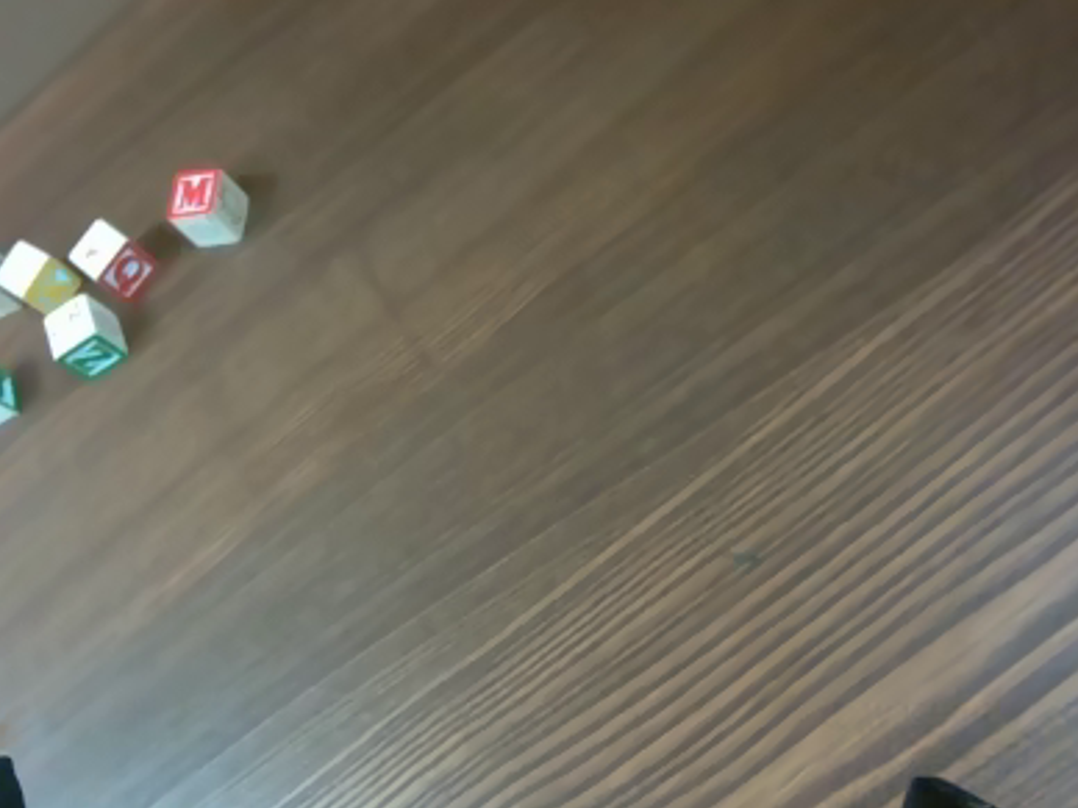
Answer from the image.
Query: Which of the image's two halves, right or left, should you print if you want the numbered block at x=209, y=204 out of the print?
Result: right
Query: Which way should the gripper drift, left or right, to bump into the numbered block at x=209, y=204?
Result: left
